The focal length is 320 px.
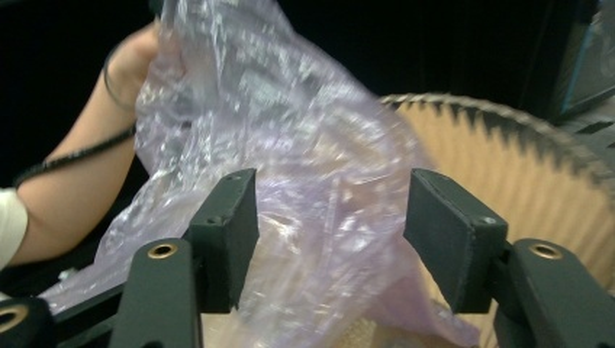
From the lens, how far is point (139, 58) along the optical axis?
0.335 m

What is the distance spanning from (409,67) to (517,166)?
1443mm

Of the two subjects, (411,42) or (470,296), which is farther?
(411,42)

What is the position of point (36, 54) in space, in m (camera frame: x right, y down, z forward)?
(-0.719, -0.323, 0.835)

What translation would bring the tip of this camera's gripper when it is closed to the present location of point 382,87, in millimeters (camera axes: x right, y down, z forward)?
(354, -424, 1384)

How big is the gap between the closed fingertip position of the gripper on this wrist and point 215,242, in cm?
5.0

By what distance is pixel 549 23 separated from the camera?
117.2 cm

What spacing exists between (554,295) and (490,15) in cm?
160.8

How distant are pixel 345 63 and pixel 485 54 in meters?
0.645

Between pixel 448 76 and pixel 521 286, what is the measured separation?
1.771 metres

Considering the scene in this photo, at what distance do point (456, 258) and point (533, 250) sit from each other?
0.055 feet

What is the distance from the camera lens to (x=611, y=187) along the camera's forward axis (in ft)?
0.481

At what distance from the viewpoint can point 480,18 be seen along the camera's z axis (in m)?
1.346

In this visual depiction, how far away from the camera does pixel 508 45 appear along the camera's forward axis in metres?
1.309

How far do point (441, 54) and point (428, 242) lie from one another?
1.696 m

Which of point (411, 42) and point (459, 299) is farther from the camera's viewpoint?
point (411, 42)

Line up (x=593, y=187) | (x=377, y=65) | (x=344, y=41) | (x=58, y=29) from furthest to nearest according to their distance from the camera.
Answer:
(x=377, y=65)
(x=344, y=41)
(x=58, y=29)
(x=593, y=187)

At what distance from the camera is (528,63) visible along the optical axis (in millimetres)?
1274

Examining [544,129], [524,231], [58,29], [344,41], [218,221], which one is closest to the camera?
[218,221]

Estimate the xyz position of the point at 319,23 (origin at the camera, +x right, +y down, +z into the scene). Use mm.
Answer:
(54, -585, 1214)

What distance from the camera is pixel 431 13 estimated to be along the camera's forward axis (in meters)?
1.405

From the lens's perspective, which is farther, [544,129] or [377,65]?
[377,65]

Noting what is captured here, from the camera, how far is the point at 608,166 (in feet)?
4.182

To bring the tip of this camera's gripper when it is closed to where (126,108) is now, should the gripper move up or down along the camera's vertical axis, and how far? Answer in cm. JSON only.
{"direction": "up", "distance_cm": 8.8}

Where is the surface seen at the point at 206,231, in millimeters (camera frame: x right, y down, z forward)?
(-23, 13, 73)

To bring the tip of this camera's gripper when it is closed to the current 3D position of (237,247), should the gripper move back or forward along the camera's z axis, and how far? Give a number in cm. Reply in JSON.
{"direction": "back", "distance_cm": 3.0}

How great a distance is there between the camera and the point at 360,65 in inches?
54.67
